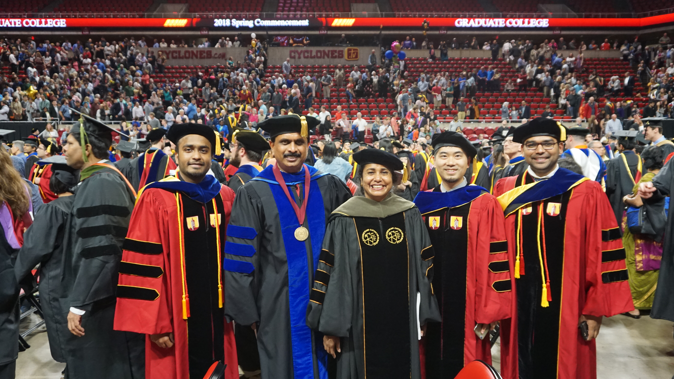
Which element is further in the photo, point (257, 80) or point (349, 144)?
point (257, 80)

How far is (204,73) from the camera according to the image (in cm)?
2295

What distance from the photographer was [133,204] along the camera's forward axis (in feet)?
10.2

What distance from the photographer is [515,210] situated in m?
3.19

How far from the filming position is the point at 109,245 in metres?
2.89

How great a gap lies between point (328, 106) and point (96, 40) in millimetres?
14908

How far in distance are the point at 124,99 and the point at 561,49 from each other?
2060 centimetres

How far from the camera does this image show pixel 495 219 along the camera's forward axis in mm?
3066

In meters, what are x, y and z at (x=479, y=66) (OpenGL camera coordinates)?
(6.62, 5.73, -23.54)

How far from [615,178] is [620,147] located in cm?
153

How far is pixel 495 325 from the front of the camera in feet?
12.0

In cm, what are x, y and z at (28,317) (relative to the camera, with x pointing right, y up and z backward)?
(-354, -147, -570)

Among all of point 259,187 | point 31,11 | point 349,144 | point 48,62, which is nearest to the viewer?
point 259,187

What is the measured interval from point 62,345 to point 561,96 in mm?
20040

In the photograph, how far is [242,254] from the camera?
2.82 metres

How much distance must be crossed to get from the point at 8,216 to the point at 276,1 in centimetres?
2844

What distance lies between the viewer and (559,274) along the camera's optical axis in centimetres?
308

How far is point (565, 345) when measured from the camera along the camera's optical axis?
3.03m

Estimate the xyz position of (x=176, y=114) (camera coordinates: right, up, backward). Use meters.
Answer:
(-5.55, 2.59, -17.38)

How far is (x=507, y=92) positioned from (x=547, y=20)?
773 centimetres

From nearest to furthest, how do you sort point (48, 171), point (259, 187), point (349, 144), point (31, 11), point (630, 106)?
point (259, 187) → point (48, 171) → point (349, 144) → point (630, 106) → point (31, 11)

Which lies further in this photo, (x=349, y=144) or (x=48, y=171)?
(x=349, y=144)

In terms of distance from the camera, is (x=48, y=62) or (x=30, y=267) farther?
(x=48, y=62)
